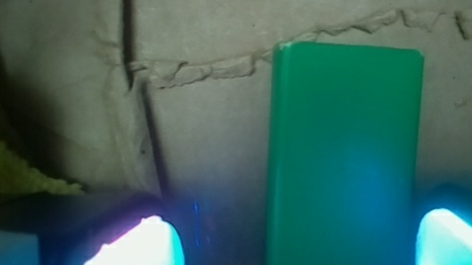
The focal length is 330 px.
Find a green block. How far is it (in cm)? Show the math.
Pixel: (346, 101)
Opposite edges: (268, 188), (410, 196)
Size in the image = √((410 − 268)² + (196 − 188)²) = 142 px
True size ≈ 2.8 cm
Distance from the camera = focal length × true size / size in the image = 330 × 2.8 / 142 = 6.5 cm
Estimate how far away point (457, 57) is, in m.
0.078
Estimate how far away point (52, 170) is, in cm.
7.4
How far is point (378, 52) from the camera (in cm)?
6.3
